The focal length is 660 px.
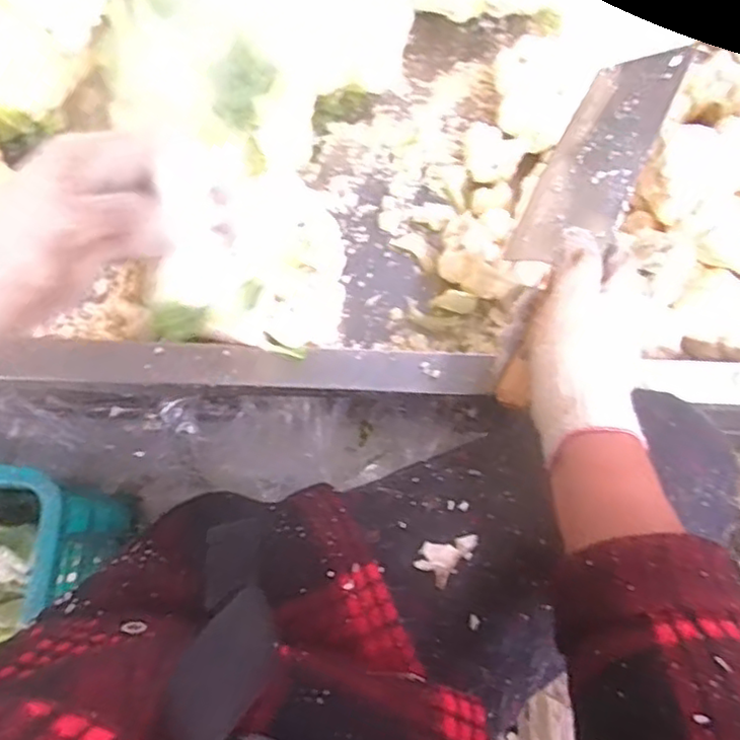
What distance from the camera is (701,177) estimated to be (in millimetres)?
514

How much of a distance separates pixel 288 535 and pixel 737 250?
409 mm

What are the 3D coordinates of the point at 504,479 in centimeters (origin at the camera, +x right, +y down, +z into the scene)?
(8.4, 6.9, 40.9)

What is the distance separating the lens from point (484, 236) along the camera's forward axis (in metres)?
0.529

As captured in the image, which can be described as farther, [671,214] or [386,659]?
[671,214]

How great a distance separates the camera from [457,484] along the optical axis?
0.415 meters

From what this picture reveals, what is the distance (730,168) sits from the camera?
512mm

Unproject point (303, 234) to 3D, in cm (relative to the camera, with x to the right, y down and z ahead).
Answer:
(-5.2, -10.5, 51.1)

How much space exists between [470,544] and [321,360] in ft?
0.569

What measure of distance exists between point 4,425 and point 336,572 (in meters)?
0.432

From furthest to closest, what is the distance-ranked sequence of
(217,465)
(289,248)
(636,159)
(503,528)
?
(217,465) > (289,248) > (636,159) > (503,528)

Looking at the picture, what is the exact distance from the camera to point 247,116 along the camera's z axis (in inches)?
18.62

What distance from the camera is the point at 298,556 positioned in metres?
0.381

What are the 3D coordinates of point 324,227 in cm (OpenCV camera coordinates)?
(-3.6, -11.3, 51.8)

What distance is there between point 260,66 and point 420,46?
0.276 metres

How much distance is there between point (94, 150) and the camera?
0.331 metres

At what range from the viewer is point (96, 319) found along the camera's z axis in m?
0.537

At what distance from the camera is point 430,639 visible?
0.381 m

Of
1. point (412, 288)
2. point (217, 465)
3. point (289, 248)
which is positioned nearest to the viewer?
point (289, 248)

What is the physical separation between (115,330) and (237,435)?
18.7cm

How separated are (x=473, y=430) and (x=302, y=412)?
0.573 ft

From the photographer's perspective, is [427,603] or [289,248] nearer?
[427,603]

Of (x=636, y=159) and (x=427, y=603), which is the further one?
(x=636, y=159)
